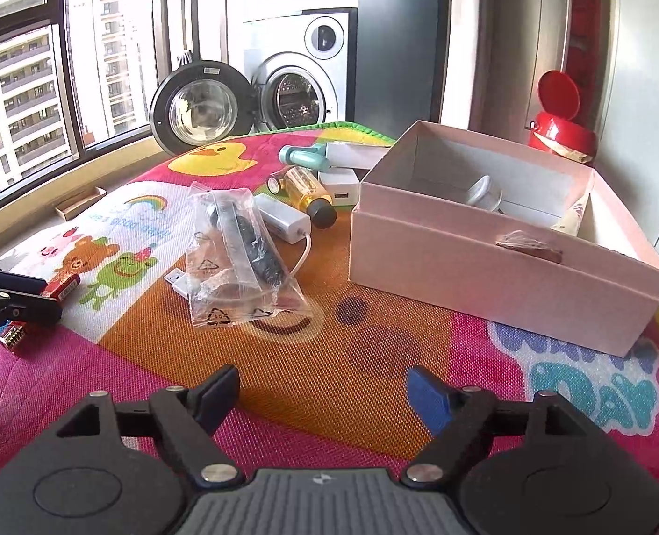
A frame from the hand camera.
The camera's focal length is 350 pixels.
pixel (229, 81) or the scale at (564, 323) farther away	not visible
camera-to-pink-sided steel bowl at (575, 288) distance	can't see any pink-sided steel bowl
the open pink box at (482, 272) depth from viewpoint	7.1 inches
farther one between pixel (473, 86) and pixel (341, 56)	pixel (341, 56)
